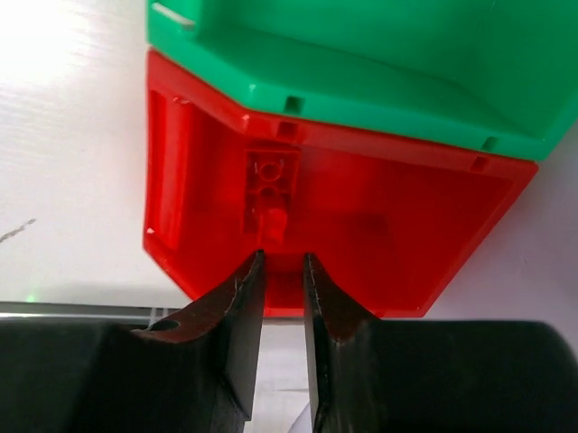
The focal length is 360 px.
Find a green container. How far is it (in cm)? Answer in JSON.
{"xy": [472, 74], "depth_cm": 20.3}
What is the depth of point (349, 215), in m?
0.26
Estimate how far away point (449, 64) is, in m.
0.21
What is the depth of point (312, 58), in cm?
16.6
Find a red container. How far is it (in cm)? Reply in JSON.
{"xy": [392, 209], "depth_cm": 26.2}
